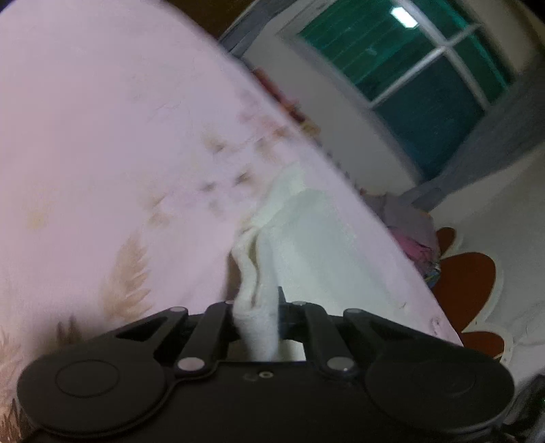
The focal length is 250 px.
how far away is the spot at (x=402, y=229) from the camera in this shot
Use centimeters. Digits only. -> 135.6
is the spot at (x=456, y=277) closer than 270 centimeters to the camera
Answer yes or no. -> yes
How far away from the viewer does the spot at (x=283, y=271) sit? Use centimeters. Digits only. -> 18.2
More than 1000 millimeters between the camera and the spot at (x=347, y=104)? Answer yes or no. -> yes
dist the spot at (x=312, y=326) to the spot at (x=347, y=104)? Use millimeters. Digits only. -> 1909
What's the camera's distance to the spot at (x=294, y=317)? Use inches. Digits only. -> 4.3
